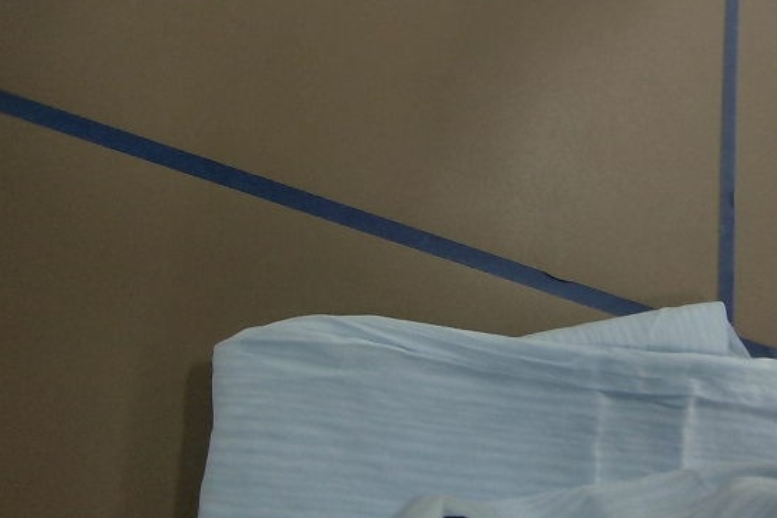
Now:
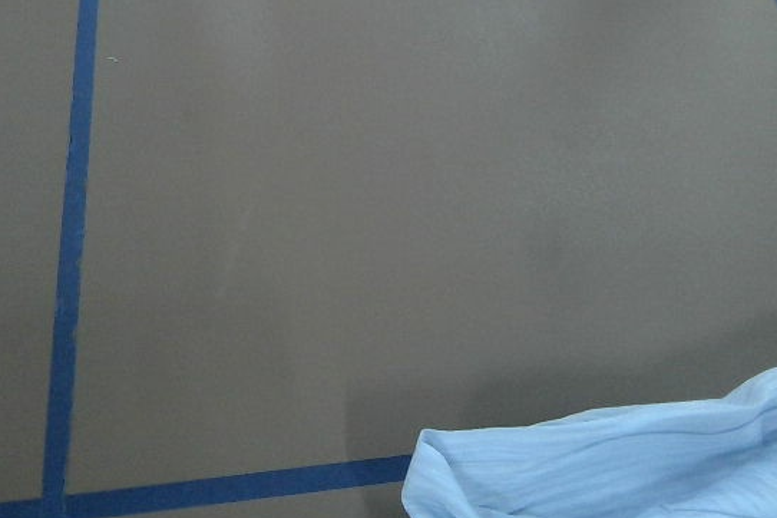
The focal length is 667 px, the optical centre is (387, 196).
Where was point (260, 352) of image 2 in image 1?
[158, 43]
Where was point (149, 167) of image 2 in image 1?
out of view
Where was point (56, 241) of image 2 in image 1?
out of view
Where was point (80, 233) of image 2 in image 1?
out of view
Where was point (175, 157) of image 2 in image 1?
out of view
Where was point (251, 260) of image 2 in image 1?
out of view
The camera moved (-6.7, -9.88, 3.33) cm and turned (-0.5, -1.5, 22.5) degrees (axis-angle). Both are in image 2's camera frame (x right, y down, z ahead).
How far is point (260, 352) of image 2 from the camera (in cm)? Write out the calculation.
In image 1: (158, 43)
Lens distortion: small
Corrected for the turn = (158, 43) rotated by (0.5, 1.5, -22.5) degrees = (135, 134)
Shift in y = 134 - 352 = -218 px
Pixels from centre = 134 - 196 = -62 px
Depth = (focal length × move down - pixels from centre × move ahead) / shift = (667 × (-9.88) - (-62) × 3.33) / (-218) = (-6589.96 - (-206.46)) / (-218) = -6383.5 / (-218) = 29.3 cm
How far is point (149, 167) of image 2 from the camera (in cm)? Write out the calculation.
In image 1: out of view, so can't triangulate
Estimated depth ≈ 32.2 cm
